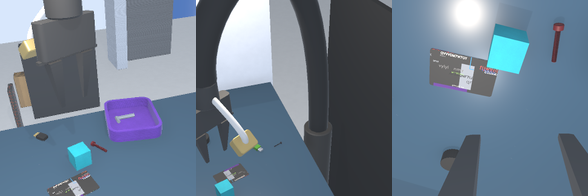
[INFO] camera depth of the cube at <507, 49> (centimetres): 20
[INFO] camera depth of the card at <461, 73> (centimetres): 26
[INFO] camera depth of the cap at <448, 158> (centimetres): 34
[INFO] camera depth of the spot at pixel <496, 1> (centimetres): 20
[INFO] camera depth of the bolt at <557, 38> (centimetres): 21
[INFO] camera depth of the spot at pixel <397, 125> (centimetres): 33
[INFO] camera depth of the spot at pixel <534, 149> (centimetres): 34
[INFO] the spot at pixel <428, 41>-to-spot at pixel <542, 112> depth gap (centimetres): 5
